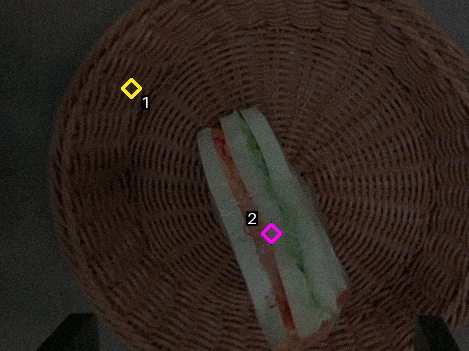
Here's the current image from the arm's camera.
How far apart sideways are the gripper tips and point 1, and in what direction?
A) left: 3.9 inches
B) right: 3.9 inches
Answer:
A)
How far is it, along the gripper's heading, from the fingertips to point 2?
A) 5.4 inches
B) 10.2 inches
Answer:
A)
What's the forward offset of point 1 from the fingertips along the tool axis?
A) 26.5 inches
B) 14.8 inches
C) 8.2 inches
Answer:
C)
